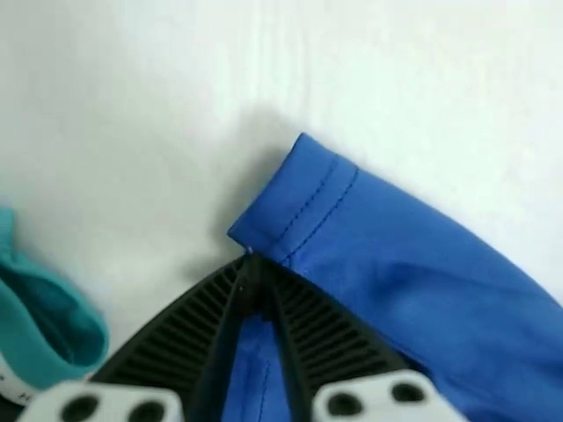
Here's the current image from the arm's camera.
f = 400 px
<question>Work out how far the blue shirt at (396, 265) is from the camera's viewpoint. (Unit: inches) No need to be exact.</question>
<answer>5</answer>
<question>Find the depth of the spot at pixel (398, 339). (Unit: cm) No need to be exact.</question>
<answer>13</answer>
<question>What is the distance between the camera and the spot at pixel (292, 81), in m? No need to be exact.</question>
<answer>0.11</answer>
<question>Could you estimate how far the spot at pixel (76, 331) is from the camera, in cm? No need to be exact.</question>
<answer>13</answer>
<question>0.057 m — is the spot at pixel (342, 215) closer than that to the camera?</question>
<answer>No.</answer>
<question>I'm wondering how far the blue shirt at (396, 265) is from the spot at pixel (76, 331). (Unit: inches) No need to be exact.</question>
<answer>4</answer>
